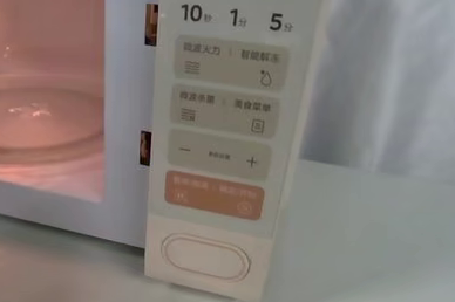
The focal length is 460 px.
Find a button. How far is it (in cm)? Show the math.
Position in the image: (201, 259)
Edges: (161, 247), (249, 267)
Apparent size = sqrt((249 - 161)^2 + (267 - 247)^2) = 90 px
Actual size ≈ 5.8 cm
Distance from the camera = focal length * actual size / apparent size = 460 * 5.8 / 90 = 29.6 cm
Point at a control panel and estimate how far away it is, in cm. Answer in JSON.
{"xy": [239, 81], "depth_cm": 24.2}
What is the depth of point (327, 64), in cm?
57.0
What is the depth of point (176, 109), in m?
0.259
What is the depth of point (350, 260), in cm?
37.6
